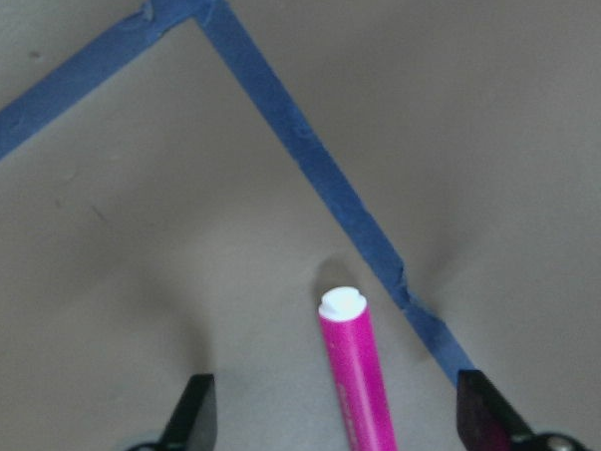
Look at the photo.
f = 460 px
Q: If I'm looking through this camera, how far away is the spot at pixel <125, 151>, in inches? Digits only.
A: 5.2
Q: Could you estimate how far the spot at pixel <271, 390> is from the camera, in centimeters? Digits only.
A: 15.6
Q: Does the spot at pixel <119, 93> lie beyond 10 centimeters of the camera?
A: Yes.
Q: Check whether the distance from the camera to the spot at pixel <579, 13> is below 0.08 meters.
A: No.
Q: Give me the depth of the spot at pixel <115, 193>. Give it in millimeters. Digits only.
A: 135
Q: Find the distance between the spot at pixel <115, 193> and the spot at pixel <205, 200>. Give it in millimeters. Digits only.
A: 26
